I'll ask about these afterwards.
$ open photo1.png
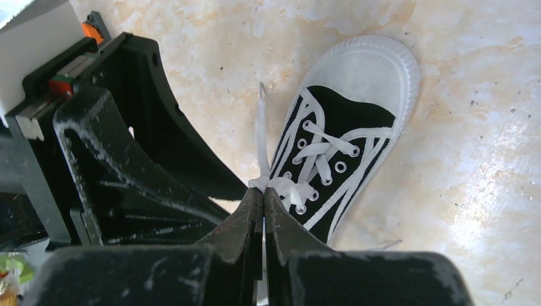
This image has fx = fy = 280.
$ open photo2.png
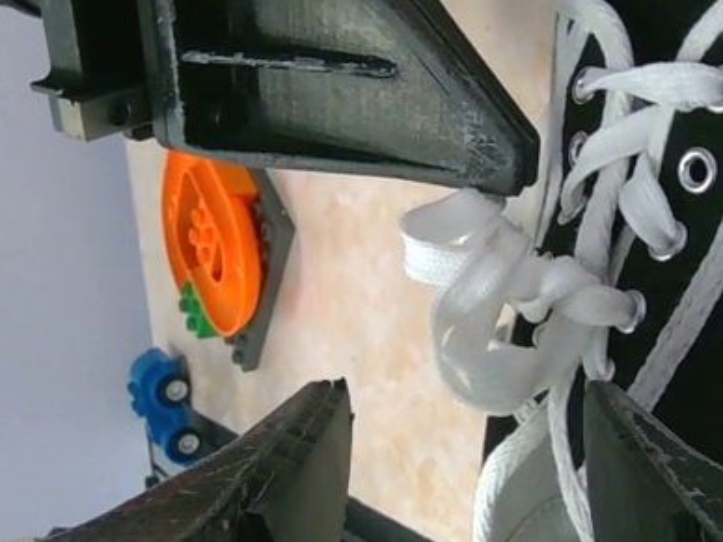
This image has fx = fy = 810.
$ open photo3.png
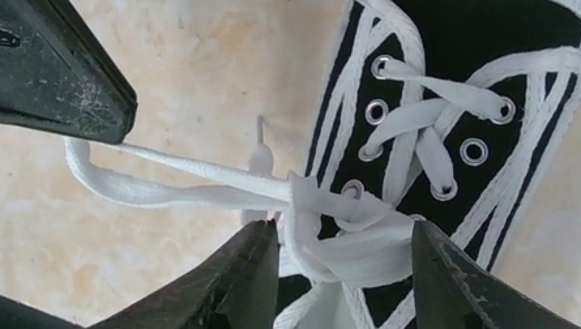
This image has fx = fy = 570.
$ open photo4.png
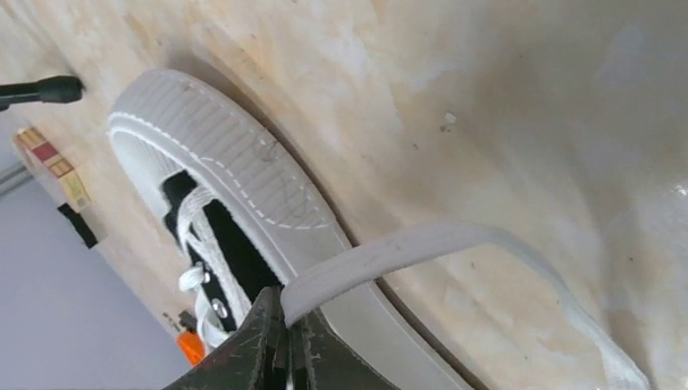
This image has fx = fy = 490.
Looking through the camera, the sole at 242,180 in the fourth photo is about 17.4 centimetres away.
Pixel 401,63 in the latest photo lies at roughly 13.0 centimetres from the camera.
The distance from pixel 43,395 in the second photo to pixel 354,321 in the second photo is 48.6 centimetres.
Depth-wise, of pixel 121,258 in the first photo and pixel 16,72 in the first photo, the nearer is pixel 121,258 in the first photo.
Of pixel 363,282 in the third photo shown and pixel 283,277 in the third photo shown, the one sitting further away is pixel 283,277 in the third photo shown.
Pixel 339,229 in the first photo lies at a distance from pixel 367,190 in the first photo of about 5.0 centimetres.
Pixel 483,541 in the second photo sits 18.6 centimetres from the camera.
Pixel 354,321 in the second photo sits 40.0 centimetres from the camera.
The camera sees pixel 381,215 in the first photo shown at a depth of 25.4 centimetres.
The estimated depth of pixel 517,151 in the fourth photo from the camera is 12.2 centimetres.
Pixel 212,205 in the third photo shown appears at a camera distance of 17.5 centimetres.
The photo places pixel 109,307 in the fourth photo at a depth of 82.3 centimetres.
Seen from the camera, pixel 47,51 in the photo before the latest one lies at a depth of 14.9 centimetres.
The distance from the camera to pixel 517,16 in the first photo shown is 18.6 centimetres.
